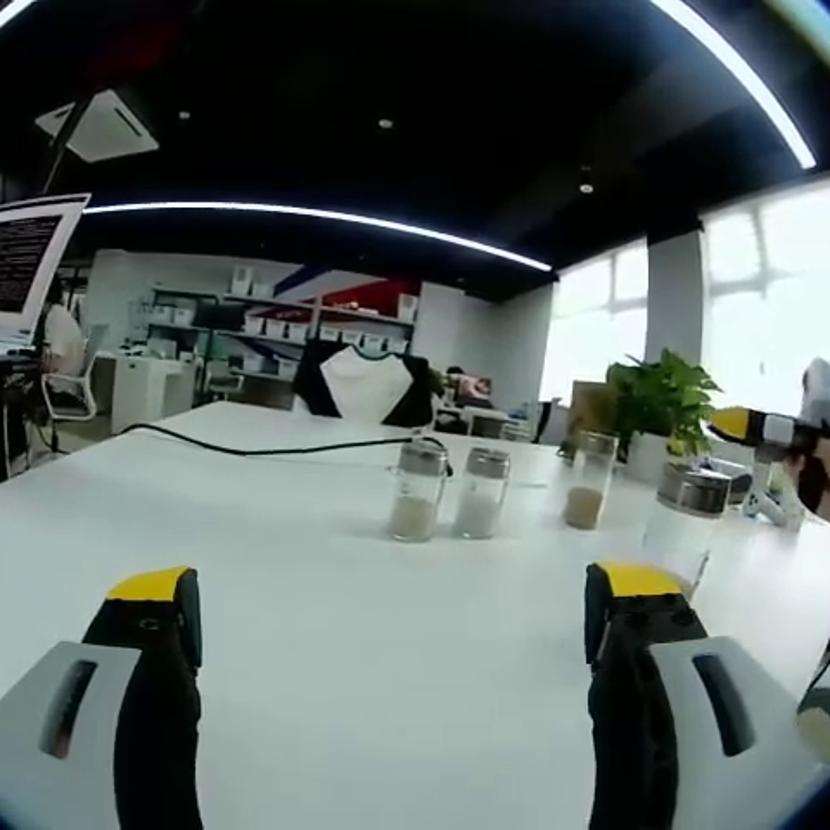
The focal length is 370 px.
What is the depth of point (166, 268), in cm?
440.6
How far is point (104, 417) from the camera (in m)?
2.715
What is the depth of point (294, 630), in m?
0.177
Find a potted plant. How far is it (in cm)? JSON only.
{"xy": [663, 398], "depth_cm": 77.5}
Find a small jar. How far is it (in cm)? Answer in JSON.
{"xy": [421, 474], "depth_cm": 32.3}
